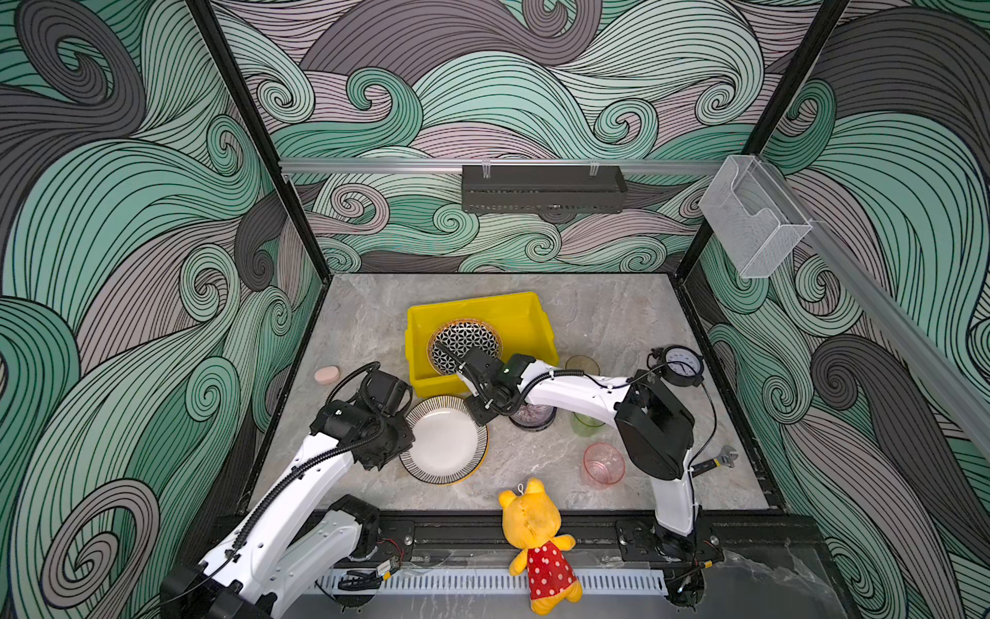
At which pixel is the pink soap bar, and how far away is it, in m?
(322, 376), 0.979 m
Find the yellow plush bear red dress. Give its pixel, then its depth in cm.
(532, 521), 70.3 cm
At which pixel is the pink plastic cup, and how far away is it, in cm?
(602, 468), 83.7 cm
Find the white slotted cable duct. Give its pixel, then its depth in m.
(622, 582), 0.712 m
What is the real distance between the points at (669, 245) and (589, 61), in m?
0.625
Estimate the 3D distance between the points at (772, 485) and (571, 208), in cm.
79.7
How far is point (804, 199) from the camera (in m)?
0.796
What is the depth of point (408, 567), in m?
0.722
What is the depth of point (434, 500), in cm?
80.9
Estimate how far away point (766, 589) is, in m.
0.703
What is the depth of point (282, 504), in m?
0.445
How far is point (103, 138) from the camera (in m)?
0.555
